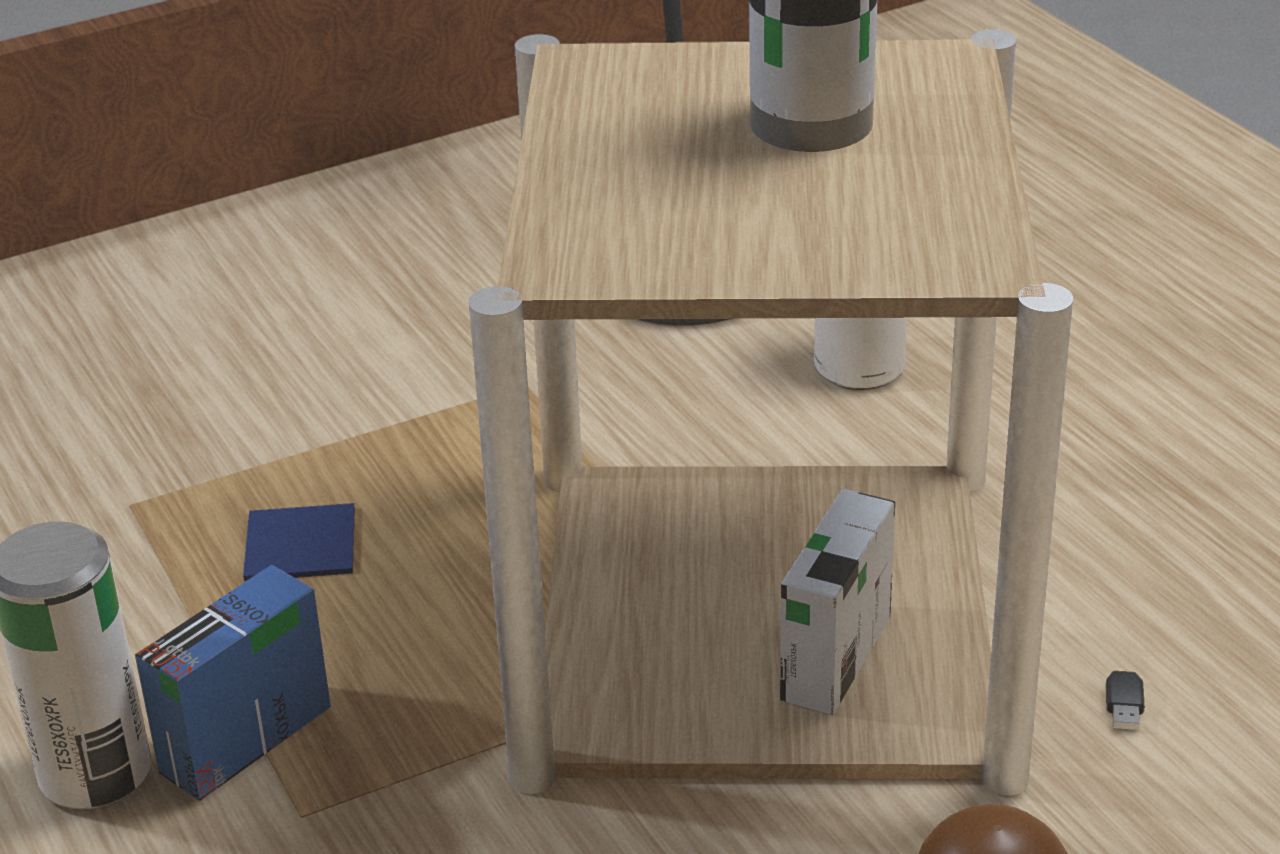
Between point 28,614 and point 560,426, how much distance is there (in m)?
0.334

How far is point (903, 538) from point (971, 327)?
115 millimetres

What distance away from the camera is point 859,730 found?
1.086 metres

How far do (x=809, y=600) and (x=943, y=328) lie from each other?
36.9 cm

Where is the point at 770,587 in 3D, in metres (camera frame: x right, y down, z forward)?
(0.066, 0.082, 1.174)

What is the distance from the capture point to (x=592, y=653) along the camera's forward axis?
1137 millimetres

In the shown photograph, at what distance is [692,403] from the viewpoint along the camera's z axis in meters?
1.329

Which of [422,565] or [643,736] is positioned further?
[422,565]

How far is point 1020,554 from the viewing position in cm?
98.1

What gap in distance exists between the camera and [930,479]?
1.245 m

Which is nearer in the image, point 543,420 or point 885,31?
point 543,420

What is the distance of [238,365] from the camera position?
1.376 meters

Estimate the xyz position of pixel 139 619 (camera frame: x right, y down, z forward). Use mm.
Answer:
(-257, 99, 1185)

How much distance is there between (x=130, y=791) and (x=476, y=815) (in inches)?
6.39

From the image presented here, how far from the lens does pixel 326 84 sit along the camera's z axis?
60.58 inches

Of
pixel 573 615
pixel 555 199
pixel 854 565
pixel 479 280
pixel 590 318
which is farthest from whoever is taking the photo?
pixel 479 280

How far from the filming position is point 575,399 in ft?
4.043
